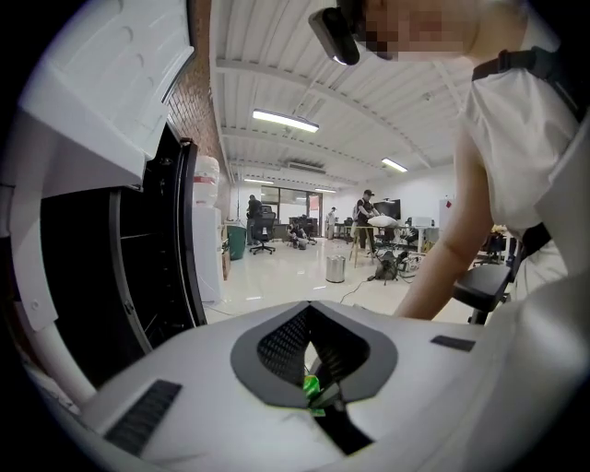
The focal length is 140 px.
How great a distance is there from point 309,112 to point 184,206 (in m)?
2.883

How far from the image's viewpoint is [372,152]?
3.336 meters

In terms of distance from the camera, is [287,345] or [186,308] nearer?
[287,345]

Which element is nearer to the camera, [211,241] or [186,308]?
[186,308]

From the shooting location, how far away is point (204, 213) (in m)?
1.011

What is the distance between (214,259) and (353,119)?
131.21 inches

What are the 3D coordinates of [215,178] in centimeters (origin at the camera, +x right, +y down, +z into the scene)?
(-79.0, -47.4, 107.6)

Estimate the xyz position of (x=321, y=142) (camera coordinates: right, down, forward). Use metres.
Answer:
(0.441, -2.297, 3.225)

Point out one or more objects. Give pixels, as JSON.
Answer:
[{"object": "open fridge", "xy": [121, 277]}, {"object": "green bottle", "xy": [312, 384]}]

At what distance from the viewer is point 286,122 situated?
2.086 m

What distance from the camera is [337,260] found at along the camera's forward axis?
72.27 inches

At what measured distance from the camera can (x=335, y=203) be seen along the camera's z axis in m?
5.205

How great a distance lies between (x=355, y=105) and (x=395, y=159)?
2363 mm

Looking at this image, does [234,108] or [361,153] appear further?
[361,153]

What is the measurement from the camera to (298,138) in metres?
3.139

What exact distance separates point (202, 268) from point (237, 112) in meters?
3.024

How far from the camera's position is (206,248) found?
1.045 meters

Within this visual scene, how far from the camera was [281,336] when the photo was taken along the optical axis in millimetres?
70
